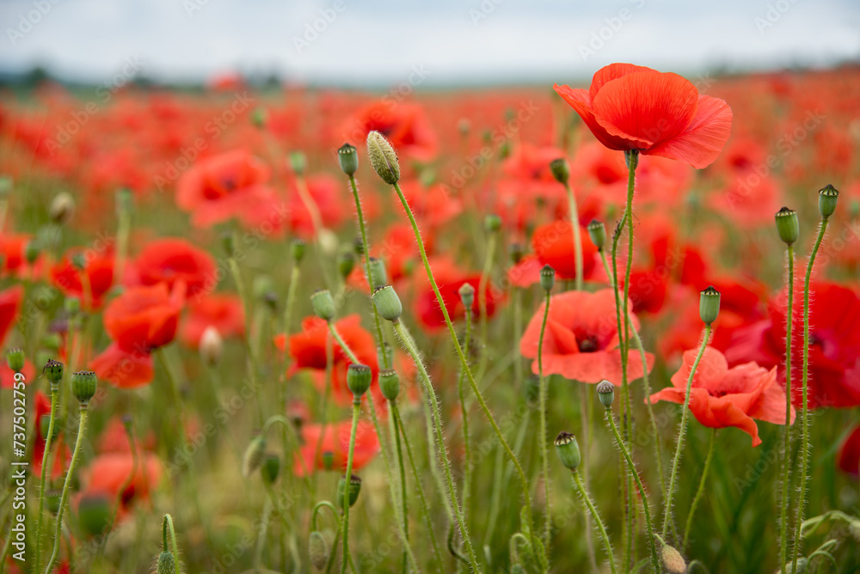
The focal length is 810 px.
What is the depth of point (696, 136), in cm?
32.1
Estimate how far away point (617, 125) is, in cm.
30.7
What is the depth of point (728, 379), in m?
0.354
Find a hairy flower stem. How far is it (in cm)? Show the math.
Position in the image: (466, 362)
Edges: (394, 184), (533, 529)
Size in pixels = √((533 − 394)² + (529 − 184)²) = 372 px
Actual size ≈ 14.6 cm
Distance = focal length × actual size ÷ size in pixels = 810 × 14.6 ÷ 372 = 31.8 cm
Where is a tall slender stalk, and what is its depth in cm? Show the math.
Position in the image: (683, 433)
Edges: (662, 536), (705, 325)
Size in pixels = √((705 − 662)² + (536 − 325)²) = 215 px
Actual size ≈ 8.2 cm
Distance = focal length × actual size ÷ size in pixels = 810 × 8.2 ÷ 215 = 30.9 cm
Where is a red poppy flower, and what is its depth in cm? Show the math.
Position in the image: (651, 113)
Edges: (553, 86), (728, 136)
Size in pixels = √((728 − 553)² + (136 − 86)²) = 182 px
Actual size ≈ 7.0 cm
Distance = focal length × actual size ÷ size in pixels = 810 × 7.0 ÷ 182 = 31.2 cm
